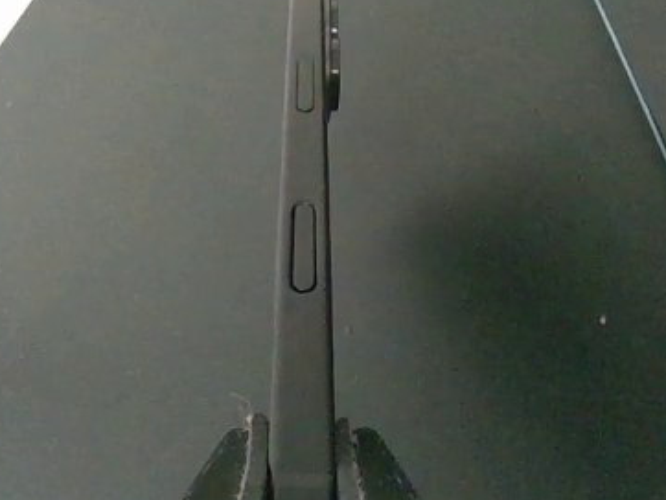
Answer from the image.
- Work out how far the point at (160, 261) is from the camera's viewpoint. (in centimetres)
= 29.1
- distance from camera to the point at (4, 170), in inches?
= 16.7
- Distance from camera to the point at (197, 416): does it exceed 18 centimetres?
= yes
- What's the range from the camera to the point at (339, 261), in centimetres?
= 22.6
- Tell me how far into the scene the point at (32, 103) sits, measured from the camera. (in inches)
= 16.7
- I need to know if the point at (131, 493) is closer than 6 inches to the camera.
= no
